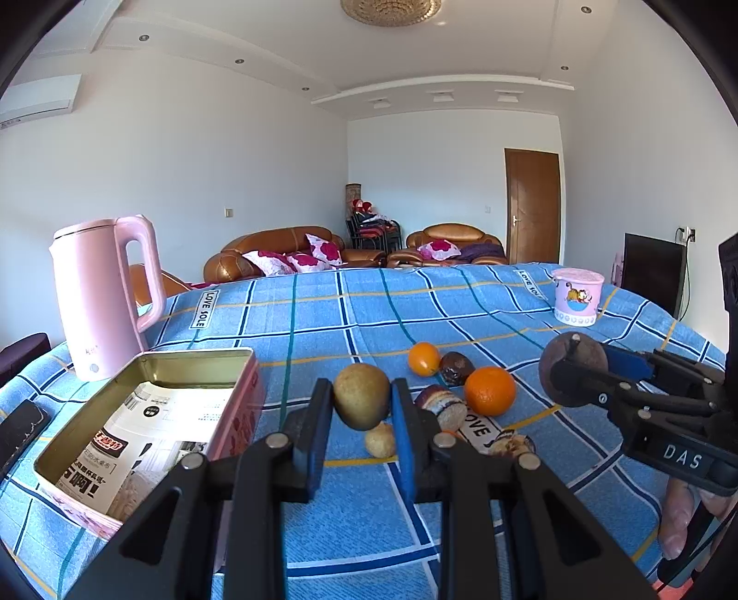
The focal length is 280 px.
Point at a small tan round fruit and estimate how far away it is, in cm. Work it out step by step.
Location: (360, 386)
Edges: (361, 363), (361, 430)
Size in the image = 430 - 363 = 67 px
Physical size: about 2.8 cm
Depth = focal length * physical size / size in the image = 280 * 2.8 / 67 = 11.7 cm
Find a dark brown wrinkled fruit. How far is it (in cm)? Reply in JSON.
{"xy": [457, 367], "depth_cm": 25.8}
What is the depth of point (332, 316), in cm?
41.8
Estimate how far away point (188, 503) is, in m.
0.047
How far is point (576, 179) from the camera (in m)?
2.751
